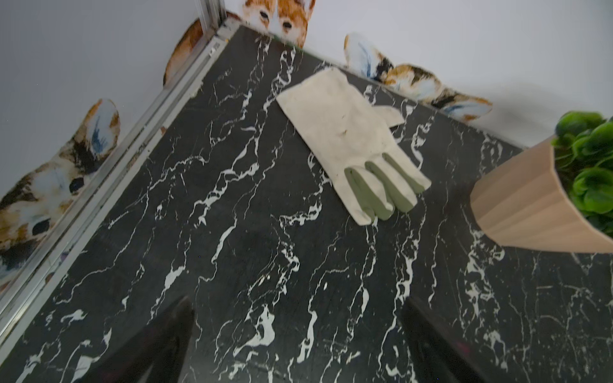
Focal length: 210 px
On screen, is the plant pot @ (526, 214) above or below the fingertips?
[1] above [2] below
1
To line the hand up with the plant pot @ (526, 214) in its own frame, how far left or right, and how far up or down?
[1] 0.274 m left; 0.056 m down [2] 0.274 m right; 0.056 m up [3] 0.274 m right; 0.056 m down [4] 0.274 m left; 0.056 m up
3
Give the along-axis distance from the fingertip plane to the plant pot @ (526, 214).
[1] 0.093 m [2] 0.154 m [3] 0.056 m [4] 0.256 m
2
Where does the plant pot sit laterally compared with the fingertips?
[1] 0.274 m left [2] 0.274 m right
2
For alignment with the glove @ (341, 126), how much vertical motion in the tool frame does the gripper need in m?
0.012 m up
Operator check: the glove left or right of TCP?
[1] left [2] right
2
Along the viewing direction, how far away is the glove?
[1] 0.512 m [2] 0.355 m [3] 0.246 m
2
